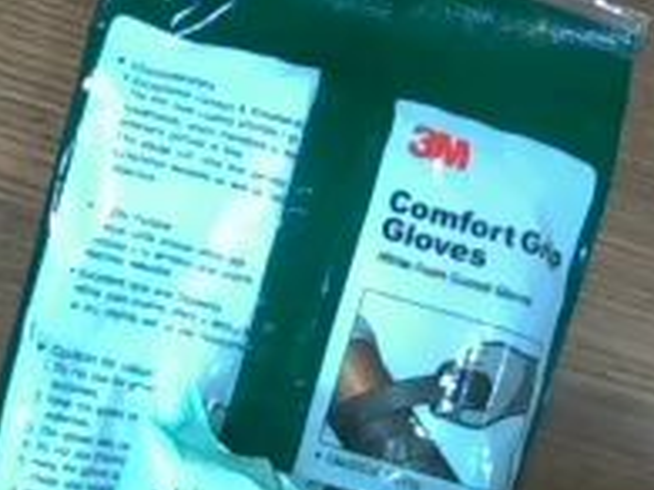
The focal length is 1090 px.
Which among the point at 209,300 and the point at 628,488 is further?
the point at 628,488

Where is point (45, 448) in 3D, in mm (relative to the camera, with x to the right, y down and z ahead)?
(-63, 45, 239)

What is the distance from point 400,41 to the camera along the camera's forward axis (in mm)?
267

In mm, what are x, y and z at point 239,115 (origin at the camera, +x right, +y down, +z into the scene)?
(-21, -30, 253)

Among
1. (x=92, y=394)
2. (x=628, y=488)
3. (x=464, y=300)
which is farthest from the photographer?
(x=628, y=488)

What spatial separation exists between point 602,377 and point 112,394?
0.427 feet

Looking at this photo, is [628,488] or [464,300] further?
[628,488]

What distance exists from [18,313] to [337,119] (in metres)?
0.088

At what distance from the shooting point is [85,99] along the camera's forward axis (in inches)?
9.70

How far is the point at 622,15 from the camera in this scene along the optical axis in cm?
29.8

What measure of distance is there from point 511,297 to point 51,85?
0.401ft

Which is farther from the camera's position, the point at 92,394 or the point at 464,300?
the point at 464,300

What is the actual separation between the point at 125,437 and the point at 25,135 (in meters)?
0.075

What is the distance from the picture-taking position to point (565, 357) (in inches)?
11.51

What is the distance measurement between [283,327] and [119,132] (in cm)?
5.9

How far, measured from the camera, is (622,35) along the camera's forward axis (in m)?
0.294

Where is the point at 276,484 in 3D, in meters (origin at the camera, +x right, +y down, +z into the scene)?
(-0.011, 0.051, 0.238)

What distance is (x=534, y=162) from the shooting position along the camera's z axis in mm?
275

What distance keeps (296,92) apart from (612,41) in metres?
0.091

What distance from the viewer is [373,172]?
0.261 m

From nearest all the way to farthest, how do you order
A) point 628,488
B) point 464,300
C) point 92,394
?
point 92,394 → point 464,300 → point 628,488

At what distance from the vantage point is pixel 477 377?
0.266 meters

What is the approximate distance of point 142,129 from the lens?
0.811 feet
